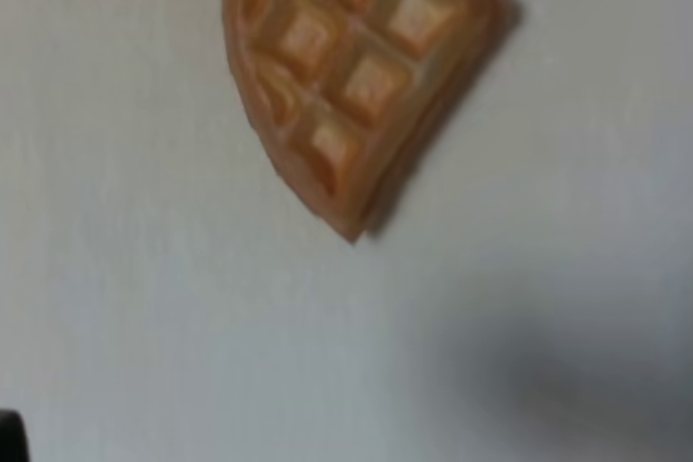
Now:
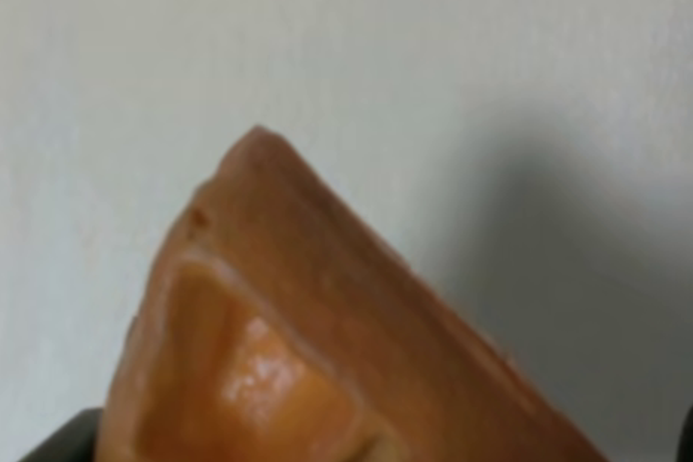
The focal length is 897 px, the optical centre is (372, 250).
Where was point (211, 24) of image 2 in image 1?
out of view
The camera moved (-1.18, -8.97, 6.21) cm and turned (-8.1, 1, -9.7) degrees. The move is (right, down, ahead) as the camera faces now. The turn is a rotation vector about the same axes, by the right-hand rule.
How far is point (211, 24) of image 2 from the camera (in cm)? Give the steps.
In image 1: out of view, so can't triangulate
Depth: about 20.4 cm
